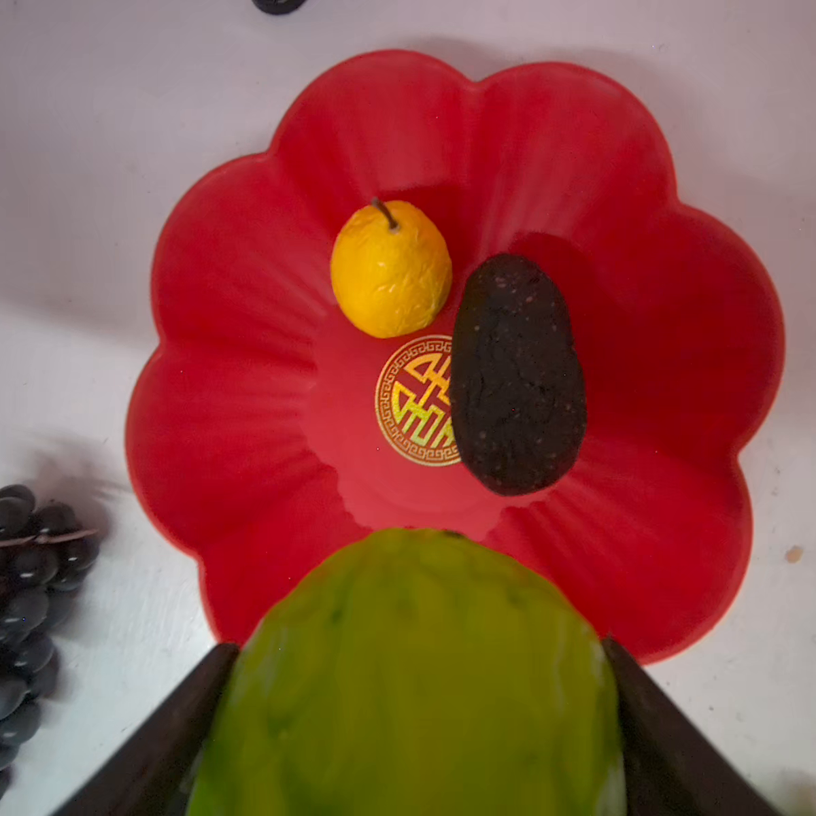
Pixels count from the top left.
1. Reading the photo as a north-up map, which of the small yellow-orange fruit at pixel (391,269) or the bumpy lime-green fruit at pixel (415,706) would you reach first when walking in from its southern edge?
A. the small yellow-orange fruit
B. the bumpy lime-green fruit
B.
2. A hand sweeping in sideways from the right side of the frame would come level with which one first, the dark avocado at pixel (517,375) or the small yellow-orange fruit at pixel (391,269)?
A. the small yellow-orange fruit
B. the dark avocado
B.
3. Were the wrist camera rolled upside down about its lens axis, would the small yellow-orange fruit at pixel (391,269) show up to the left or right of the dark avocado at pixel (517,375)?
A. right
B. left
A.
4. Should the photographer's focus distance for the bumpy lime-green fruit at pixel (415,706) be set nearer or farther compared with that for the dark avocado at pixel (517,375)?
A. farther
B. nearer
B.
